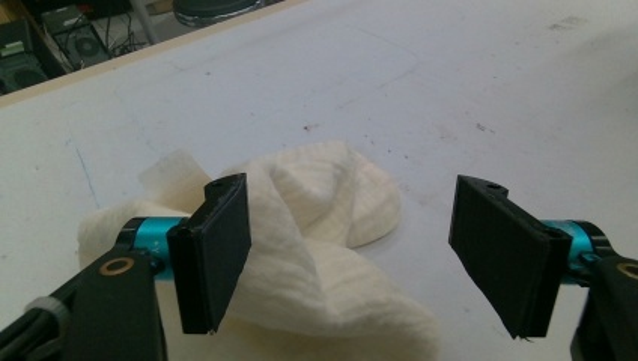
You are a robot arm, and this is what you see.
What depth would a depth sensor at the camera report for the cloth at 316,218? A rough figure will do.
Seen from the camera, the cloth at 316,218 lies at a depth of 18 centimeters.

Pick the nearer of the surface at 208,18 and the surface at 306,127.
Looking at the surface at 208,18 and the surface at 306,127, what sits nearer the lens is the surface at 306,127.

In this picture, how far from the camera is the surface at 599,29? A rough figure will do.
The range from the camera to the surface at 599,29 is 38 centimeters.

Depth comparison between the surface at 581,218 and the surface at 559,279: which is farther?
In terms of distance to the camera, between the surface at 581,218 and the surface at 559,279 the larger belongs to the surface at 581,218.

Find the real distance, not the image one, between the cloth at 316,218 and the surface at 581,218. A rough figure will do.
The 3D distance between the cloth at 316,218 and the surface at 581,218 comes to 17 centimeters.

